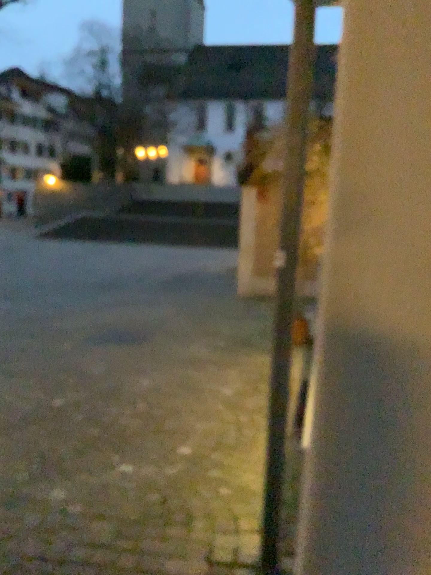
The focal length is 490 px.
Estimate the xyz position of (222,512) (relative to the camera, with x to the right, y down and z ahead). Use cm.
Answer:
(4, 109, 232)

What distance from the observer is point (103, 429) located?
11.0 feet

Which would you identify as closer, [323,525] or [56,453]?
[323,525]

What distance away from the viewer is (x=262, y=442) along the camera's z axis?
306 cm

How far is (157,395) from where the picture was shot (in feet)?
13.1

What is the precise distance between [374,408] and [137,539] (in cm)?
182

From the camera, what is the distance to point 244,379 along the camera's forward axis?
4.31m

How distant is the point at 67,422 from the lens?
3.47m

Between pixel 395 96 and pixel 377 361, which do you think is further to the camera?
pixel 377 361

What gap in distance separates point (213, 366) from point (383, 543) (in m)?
4.02

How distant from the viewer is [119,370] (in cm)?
468

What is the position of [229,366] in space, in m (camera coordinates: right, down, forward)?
(0.14, 0.81, 4.72)

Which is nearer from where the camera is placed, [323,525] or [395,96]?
[395,96]

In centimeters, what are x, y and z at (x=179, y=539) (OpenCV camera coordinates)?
(-15, 112, 215)

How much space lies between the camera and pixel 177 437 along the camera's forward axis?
10.4ft

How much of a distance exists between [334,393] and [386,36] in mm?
506

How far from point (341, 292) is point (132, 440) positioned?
2731 mm

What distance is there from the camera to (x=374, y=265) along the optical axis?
69cm

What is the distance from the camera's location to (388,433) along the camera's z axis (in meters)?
0.73

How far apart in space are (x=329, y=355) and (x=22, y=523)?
7.10ft

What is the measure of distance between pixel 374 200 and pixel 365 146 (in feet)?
0.24

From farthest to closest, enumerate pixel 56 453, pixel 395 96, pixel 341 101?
pixel 56 453 → pixel 341 101 → pixel 395 96

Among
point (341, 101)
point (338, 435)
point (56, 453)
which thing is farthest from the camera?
point (56, 453)
